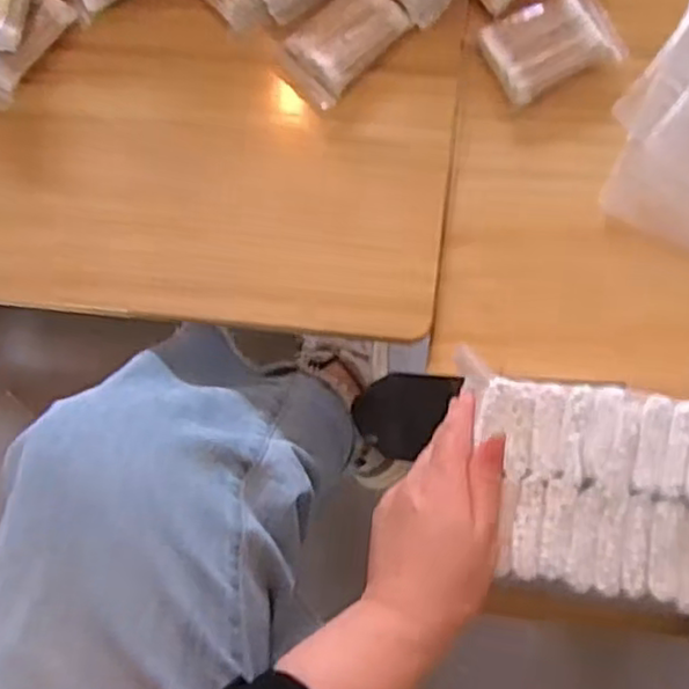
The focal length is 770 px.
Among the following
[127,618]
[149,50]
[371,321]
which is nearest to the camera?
[127,618]

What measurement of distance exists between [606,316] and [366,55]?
248 millimetres

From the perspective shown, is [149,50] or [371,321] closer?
[371,321]

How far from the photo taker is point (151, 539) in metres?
0.405

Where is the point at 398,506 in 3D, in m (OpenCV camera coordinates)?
(0.030, 0.089, 0.417)

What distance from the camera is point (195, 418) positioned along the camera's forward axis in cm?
47.4

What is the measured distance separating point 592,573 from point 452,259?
231mm

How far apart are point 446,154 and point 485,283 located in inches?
3.72

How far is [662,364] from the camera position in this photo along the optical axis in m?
0.520

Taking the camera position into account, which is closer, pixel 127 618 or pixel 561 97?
pixel 127 618

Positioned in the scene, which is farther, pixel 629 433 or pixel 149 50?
pixel 149 50

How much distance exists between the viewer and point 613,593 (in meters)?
0.412

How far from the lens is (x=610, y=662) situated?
0.954 metres

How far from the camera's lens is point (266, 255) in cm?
55.9

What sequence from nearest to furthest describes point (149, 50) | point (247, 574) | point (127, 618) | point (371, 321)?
point (127, 618)
point (247, 574)
point (371, 321)
point (149, 50)

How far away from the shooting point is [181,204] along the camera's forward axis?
57.8 centimetres

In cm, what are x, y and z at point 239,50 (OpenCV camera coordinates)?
(-7.5, -21.0, 57.2)

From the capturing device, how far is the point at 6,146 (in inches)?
23.16

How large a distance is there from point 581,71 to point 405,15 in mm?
129

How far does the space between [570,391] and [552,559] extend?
9.6cm

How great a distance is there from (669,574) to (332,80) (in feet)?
1.278

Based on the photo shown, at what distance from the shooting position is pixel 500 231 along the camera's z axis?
1.781ft

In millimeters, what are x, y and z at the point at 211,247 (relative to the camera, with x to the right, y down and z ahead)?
(-97, -70, 573)
